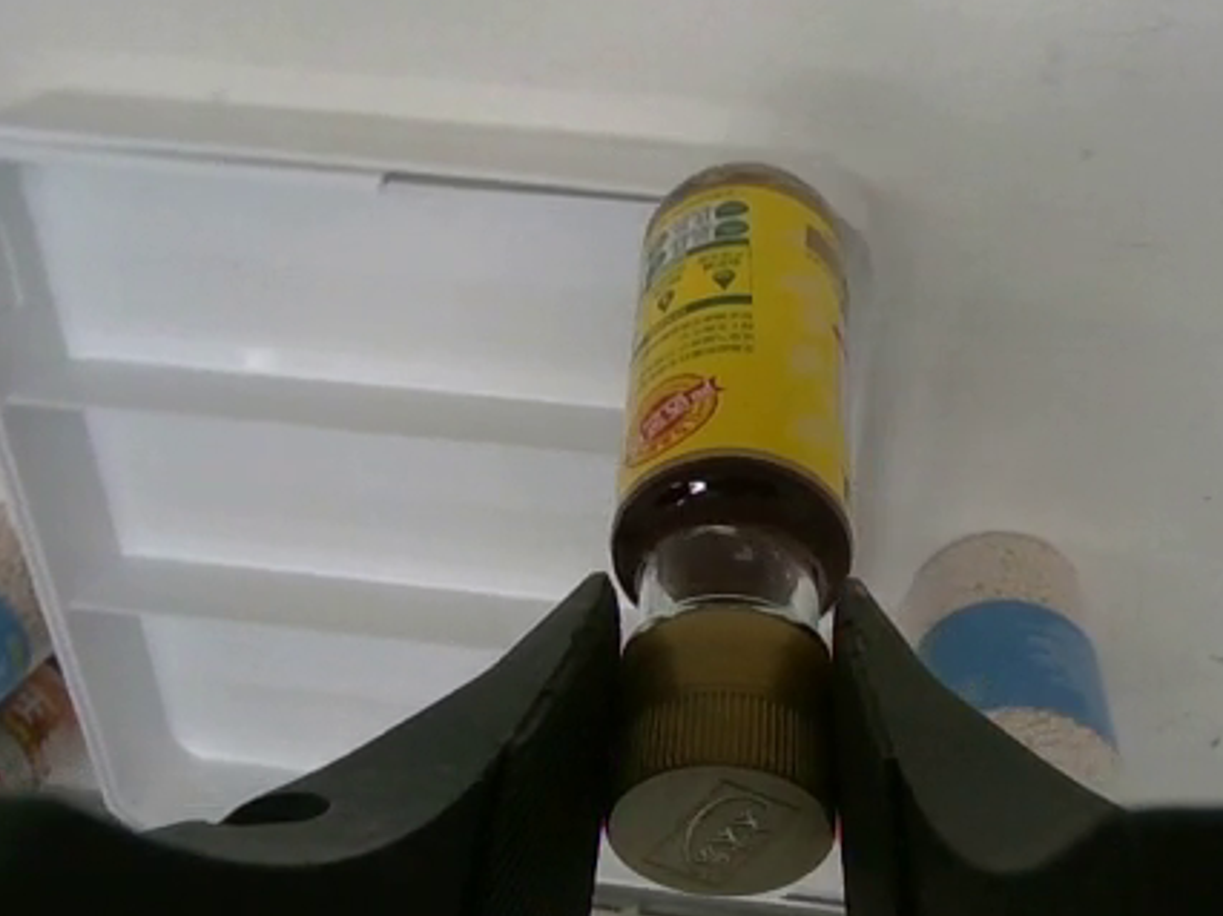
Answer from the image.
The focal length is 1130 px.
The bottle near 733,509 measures 3 centimetres across.
